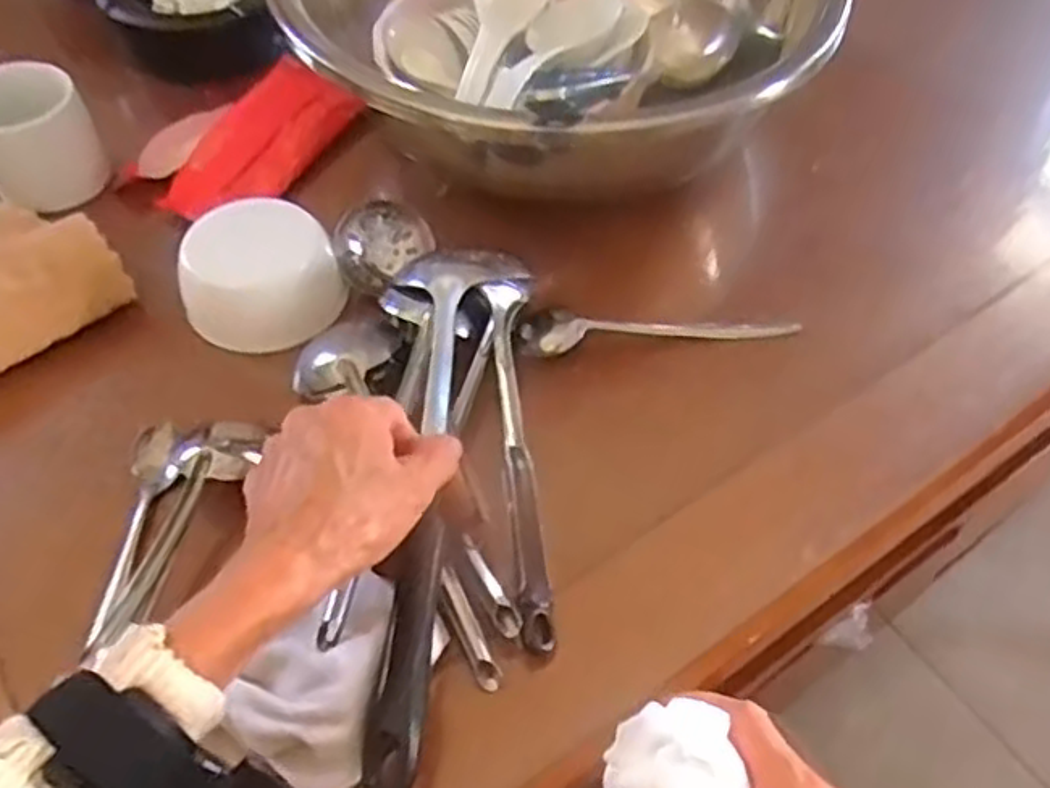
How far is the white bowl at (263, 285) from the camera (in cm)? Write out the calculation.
Edge pixels: (177, 279), (345, 279)
True span across the line of sight ≈ 10.0 cm
Span in pixels = 345 − 177 = 168 px
Focal length ≈ 910 px
Depth = focal length × true span / span in pixels = 910 × 10.0 / 168 = 54.2 cm
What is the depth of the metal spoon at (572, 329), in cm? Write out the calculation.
Edge pixels: (517, 331), (801, 331)
True span across the line of sight ≈ 17.5 cm
Span in pixels = 801 − 517 = 284 px
Depth = focal length × true span / span in pixels = 910 × 17.5 / 284 = 56.1 cm
